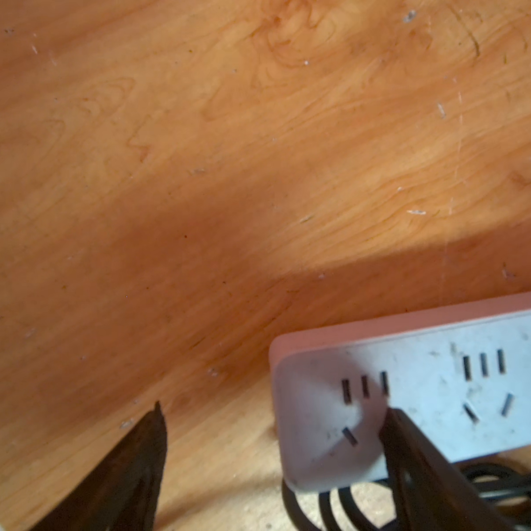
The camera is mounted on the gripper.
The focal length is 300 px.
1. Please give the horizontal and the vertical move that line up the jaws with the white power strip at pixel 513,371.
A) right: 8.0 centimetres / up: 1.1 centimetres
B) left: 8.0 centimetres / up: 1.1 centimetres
A
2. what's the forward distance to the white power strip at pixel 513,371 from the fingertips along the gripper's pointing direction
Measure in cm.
1.0 centimetres
